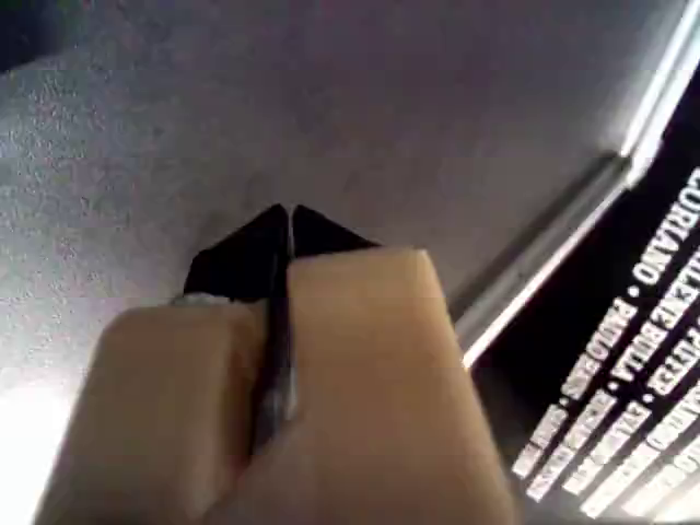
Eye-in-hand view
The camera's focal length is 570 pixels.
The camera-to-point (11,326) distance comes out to 0.207 metres.
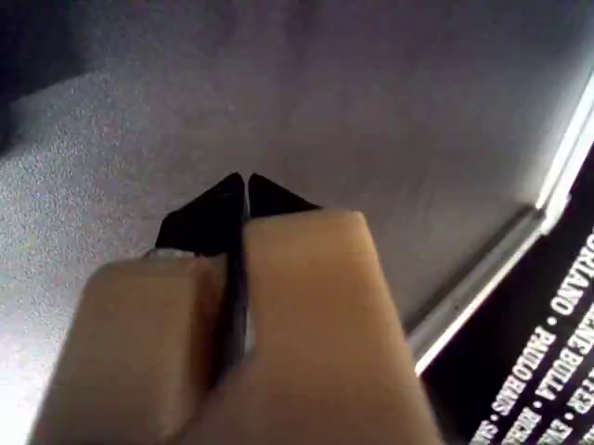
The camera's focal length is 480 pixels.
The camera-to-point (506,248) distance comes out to 0.500 metres.
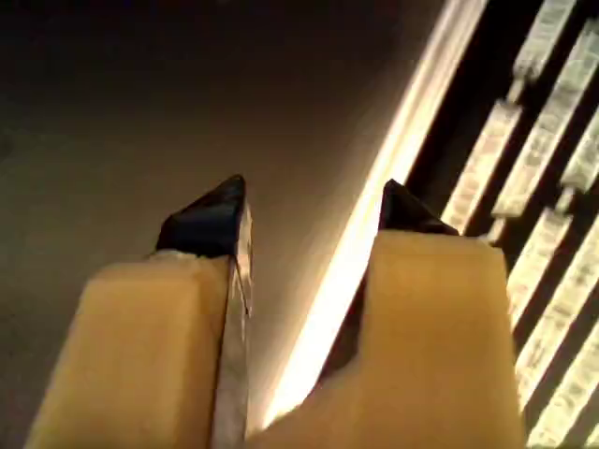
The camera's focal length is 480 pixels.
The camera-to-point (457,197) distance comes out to 0.511 metres.
